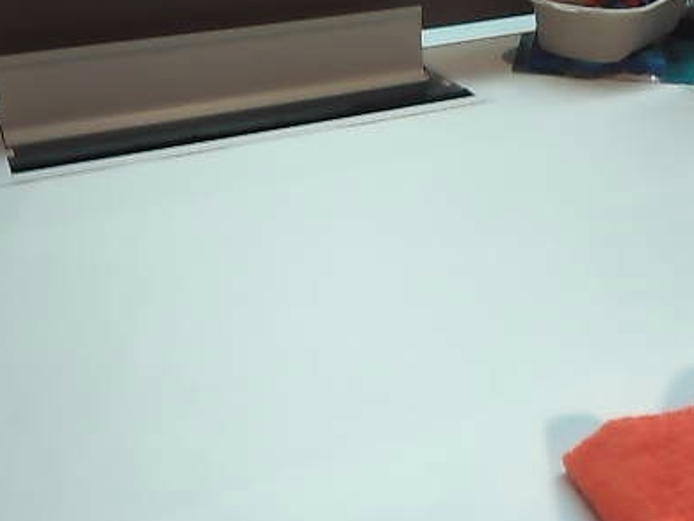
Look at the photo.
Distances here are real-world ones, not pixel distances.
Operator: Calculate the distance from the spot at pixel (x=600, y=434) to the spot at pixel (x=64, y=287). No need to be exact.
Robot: 11 inches
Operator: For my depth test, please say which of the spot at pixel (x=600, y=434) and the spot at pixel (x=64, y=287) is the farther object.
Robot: the spot at pixel (x=64, y=287)
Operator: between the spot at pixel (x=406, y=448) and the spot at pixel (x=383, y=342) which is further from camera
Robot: the spot at pixel (x=383, y=342)
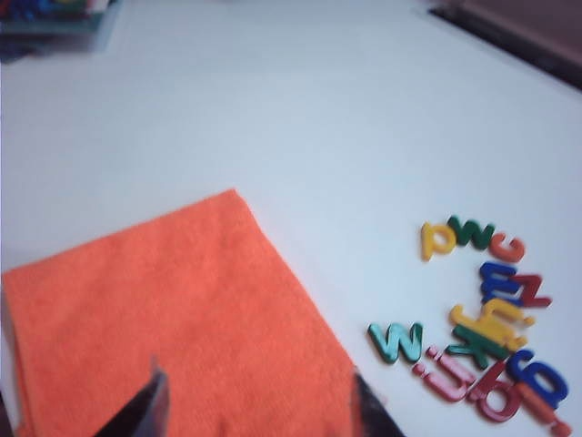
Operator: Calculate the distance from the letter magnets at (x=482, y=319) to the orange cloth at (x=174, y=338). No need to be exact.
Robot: 7 inches
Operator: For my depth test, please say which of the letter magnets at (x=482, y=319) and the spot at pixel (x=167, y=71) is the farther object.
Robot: the spot at pixel (x=167, y=71)
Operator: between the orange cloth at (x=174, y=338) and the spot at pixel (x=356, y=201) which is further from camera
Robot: the spot at pixel (x=356, y=201)
